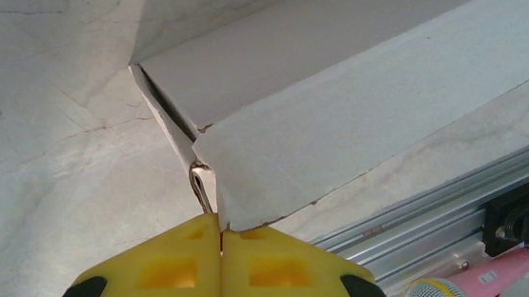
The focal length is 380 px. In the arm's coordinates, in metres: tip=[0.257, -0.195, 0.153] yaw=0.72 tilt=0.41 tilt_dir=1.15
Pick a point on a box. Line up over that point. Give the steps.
Box: pixel (291, 100)
Spot straight below the gripper: (133, 94)
Gap right in the image ≈ 0.025 m
Gap up in the image ≈ 0.030 m
Image right, in the arm's axes = (cos(yaw), sin(yaw)) = (cos(0.72), sin(0.72)) = (0.752, 0.659)
Image up, in the arm's axes = (-sin(yaw), cos(yaw)) = (-0.659, 0.752)
Move = gap right × image right + gap up × image up = 0.025 × (0.752, 0.659) + 0.030 × (-0.659, 0.752) = (-0.001, 0.039) m
New position = tip + move = (0.257, -0.195) + (-0.001, 0.039) = (0.256, -0.156) m
Length of the move = √((-0.001)² + 0.039²) = 0.039 m
Lined up before moving (within 0.02 m)? 0.039 ≥ 0.02, so no
